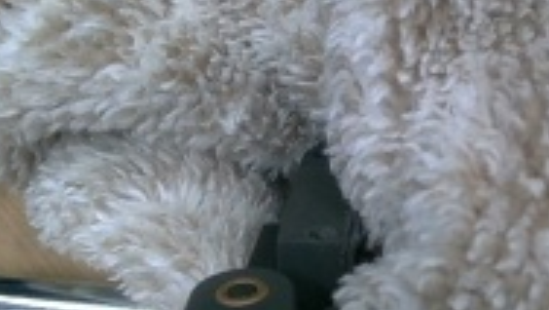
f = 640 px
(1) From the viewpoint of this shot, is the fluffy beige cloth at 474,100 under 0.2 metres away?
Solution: Yes.
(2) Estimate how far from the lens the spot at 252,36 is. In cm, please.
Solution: 10 centimetres.
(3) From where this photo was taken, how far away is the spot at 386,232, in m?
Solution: 0.08 metres.
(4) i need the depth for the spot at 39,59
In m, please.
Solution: 0.10 metres.
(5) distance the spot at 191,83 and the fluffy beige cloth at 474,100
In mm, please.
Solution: 43 millimetres.
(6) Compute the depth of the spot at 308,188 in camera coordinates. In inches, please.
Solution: 3 inches.
